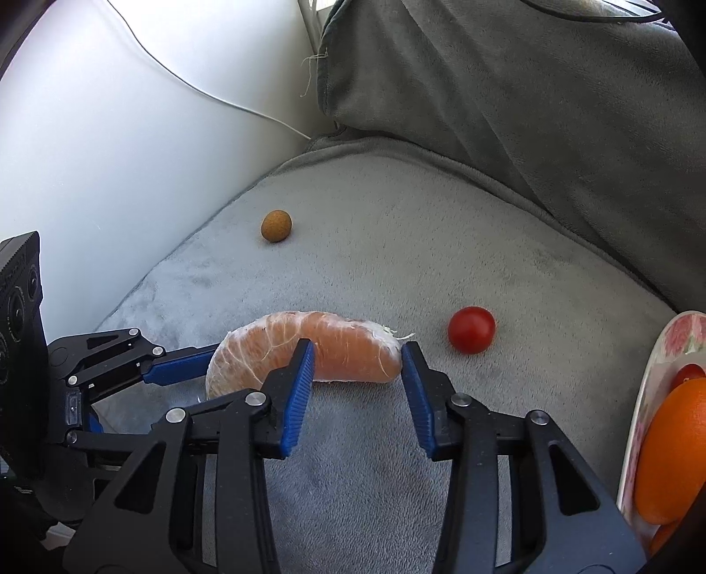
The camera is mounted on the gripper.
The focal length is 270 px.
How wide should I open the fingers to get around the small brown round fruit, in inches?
Around 1.1 inches across.
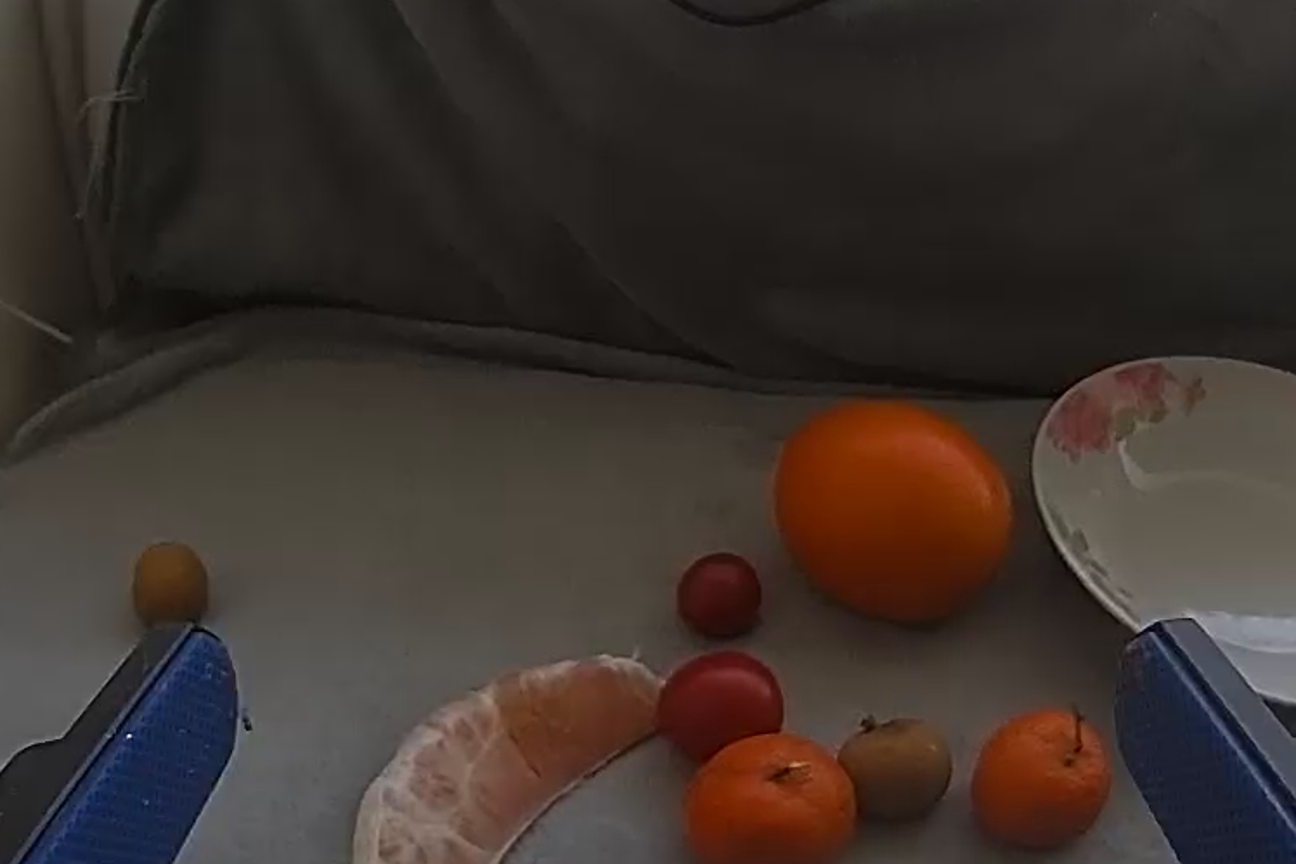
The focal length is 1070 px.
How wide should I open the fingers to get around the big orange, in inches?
Around 3.0 inches across.
